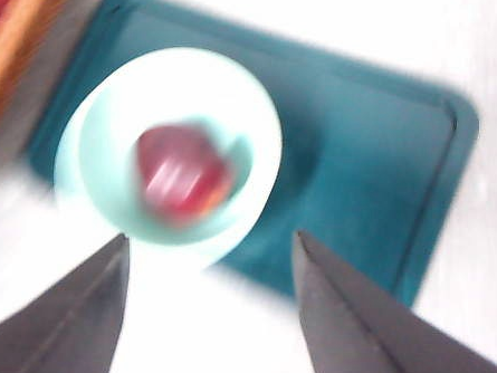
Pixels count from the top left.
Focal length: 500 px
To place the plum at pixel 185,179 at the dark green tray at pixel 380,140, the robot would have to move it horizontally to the right in the image.
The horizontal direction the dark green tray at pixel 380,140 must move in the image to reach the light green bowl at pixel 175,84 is left.
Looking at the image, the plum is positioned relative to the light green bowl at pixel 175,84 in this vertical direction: down.
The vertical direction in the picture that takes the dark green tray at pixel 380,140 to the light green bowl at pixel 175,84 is up.
